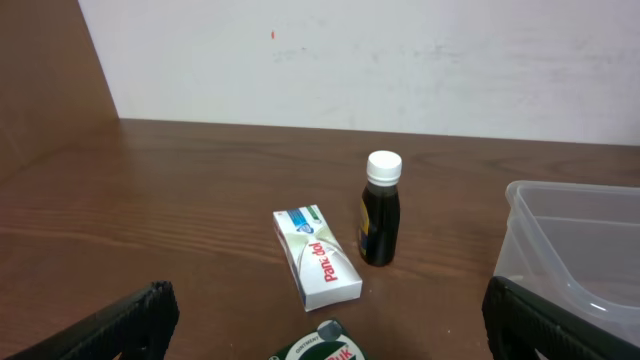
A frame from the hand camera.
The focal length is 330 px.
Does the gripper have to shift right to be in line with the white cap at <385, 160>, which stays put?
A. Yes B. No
A. Yes
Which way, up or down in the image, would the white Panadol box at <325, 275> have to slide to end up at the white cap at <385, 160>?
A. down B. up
B. up
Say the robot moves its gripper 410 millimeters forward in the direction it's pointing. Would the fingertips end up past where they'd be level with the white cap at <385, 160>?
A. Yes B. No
A. Yes
